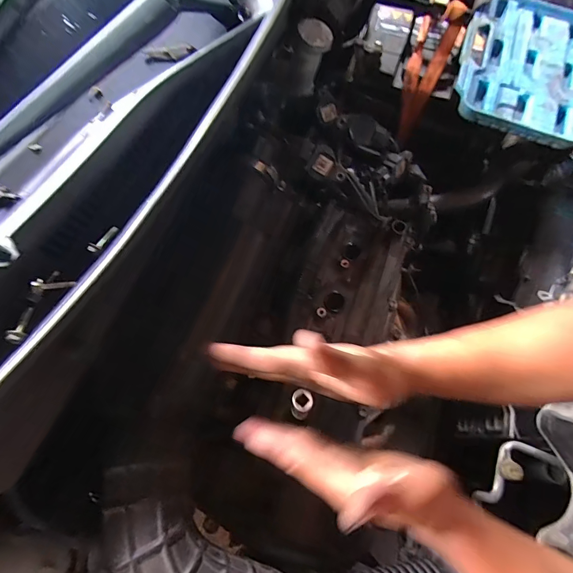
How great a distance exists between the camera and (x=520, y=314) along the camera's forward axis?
13.03 inches

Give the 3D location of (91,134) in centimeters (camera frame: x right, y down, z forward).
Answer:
(-18.5, -14.4, 33.4)

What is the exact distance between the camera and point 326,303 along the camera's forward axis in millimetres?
488

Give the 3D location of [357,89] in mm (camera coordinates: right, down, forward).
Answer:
(128, -353, 633)

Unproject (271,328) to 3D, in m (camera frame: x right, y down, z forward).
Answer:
(-0.019, 0.053, 0.445)

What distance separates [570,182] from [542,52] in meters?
0.20

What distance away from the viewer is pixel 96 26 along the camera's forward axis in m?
0.37

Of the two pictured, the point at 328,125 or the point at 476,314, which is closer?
the point at 328,125

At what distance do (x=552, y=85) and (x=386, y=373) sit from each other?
1.801ft

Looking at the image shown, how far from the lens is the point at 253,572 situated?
0.30 metres

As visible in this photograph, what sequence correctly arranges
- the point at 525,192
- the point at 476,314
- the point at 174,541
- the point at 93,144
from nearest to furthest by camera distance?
the point at 174,541 < the point at 93,144 < the point at 525,192 < the point at 476,314

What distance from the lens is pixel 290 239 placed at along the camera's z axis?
1.464 ft

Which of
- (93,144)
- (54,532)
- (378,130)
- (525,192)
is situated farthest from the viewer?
(525,192)

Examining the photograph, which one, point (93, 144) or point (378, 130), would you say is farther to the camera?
point (378, 130)

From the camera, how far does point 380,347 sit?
31.7 cm

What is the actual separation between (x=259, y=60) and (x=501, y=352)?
0.58 m

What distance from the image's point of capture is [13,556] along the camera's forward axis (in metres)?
0.35

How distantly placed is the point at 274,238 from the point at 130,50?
9.25 inches

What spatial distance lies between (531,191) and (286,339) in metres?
0.53

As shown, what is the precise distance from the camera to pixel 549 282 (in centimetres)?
56.2

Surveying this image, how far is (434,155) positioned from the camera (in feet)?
2.33

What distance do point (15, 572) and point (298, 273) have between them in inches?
16.71

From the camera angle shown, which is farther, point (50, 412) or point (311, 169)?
point (311, 169)
